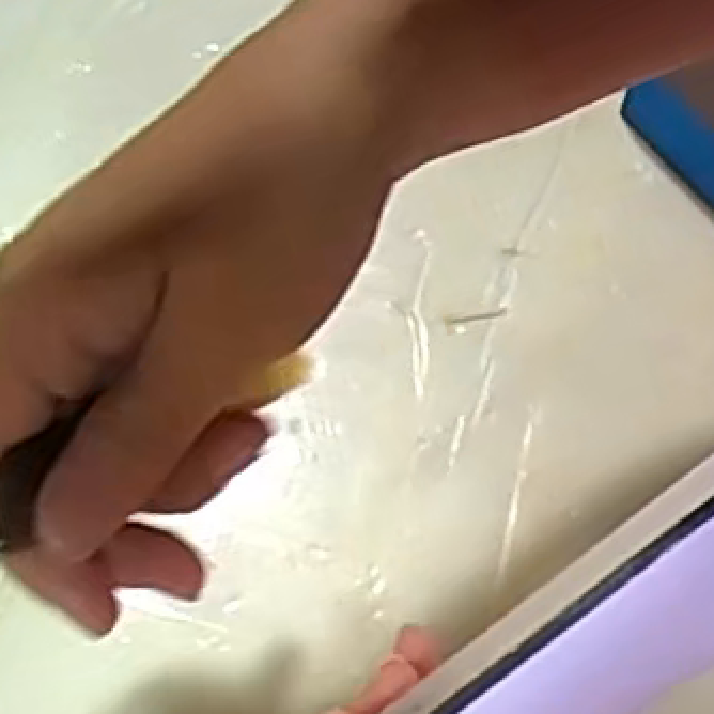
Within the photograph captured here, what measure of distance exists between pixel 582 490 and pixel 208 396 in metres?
0.151

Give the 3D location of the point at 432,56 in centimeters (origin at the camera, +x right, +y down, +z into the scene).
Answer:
(1.5, -5.8, 24.0)

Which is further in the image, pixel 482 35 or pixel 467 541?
pixel 467 541

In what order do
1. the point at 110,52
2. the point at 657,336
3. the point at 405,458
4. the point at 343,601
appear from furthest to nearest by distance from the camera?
the point at 110,52 → the point at 657,336 → the point at 405,458 → the point at 343,601

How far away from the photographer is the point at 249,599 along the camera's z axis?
1.041ft

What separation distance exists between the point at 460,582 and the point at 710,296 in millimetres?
151

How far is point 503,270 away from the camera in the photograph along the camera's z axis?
0.416 meters

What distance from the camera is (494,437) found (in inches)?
14.46

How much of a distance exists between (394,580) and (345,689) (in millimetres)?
35

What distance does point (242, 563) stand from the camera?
32.3 cm

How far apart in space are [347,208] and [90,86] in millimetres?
245

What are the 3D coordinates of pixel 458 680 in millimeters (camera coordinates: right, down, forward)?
(18, 58, 217)

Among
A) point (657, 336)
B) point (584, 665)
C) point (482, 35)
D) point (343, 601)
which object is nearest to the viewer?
point (584, 665)

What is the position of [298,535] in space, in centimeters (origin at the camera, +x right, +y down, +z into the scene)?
(-1.6, 4.9, 33.3)

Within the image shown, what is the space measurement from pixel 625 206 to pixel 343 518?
0.576ft

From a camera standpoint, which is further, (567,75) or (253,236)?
(567,75)

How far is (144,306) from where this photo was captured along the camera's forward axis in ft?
0.739

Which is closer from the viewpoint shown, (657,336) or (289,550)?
(289,550)

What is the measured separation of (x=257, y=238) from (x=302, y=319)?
2.0 cm

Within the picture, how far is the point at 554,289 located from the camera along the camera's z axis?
0.413 metres

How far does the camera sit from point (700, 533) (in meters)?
0.236

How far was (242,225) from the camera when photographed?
22.6cm

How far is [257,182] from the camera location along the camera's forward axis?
22.4 centimetres
